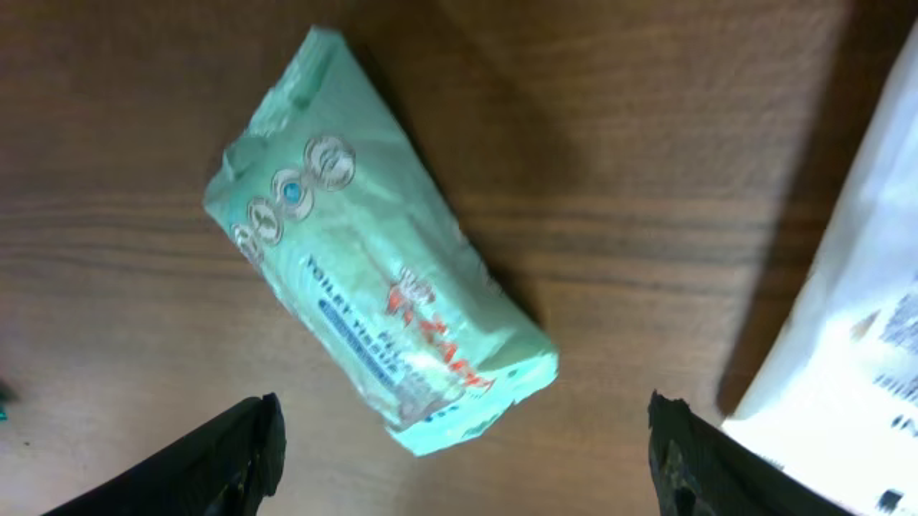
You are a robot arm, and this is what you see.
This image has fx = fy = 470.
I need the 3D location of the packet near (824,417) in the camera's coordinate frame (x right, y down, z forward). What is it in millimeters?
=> [95, 42, 119]
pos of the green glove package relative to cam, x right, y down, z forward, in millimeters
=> [-34, -14, 119]
